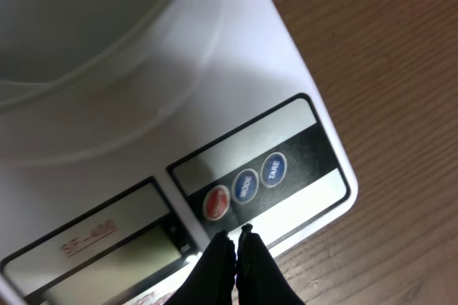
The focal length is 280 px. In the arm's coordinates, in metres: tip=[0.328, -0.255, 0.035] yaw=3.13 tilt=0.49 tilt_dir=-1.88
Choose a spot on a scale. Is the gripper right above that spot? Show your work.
Scale: pixel (92, 224)
Going straight down, the gripper lands at: (227, 230)
Error right in the picture ~ -0.054 m
Error up in the picture ~ 0.003 m
Picture right, in the arm's axes = (cos(yaw), sin(yaw)) = (cos(3.13), sin(3.13)) = (-1.000, 0.012)
Picture up, in the arm's axes = (-sin(yaw), cos(yaw)) = (-0.012, -1.000)
Move = error right * picture right + error up * picture up = -0.054 * (-1.000, 0.012) + 0.003 * (-0.012, -1.000) = (0.054, -0.004) m
New position = tip + move = (0.328, -0.255) + (0.054, -0.004) = (0.382, -0.259) m
Distance to move = sqrt(0.054**2 + (-0.004)**2) = 0.054 m
Lined up (within 0.02 m)? 0.054 >= 0.02, so no
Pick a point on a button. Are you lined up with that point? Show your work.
Button: pixel (275, 163)
Going straight down, the gripper lands at: (227, 230)
Error right in the picture ~ 0.021 m
Error up in the picture ~ 0.029 m
Picture right, in the arm's axes = (cos(yaw), sin(yaw)) = (cos(3.13), sin(3.13)) = (-1.000, 0.012)
Picture up, in the arm's axes = (-sin(yaw), cos(yaw)) = (-0.012, -1.000)
Move = error right * picture right + error up * picture up = 0.021 * (-1.000, 0.012) + 0.029 * (-0.012, -1.000) = (-0.021, -0.029) m
New position = tip + move = (0.328, -0.255) + (-0.021, -0.029) = (0.307, -0.284) m
Distance to move = sqrt((-0.021)**2 + (-0.029)**2) = 0.036 m
Lined up (within 0.02 m)? 0.036 >= 0.02, so no
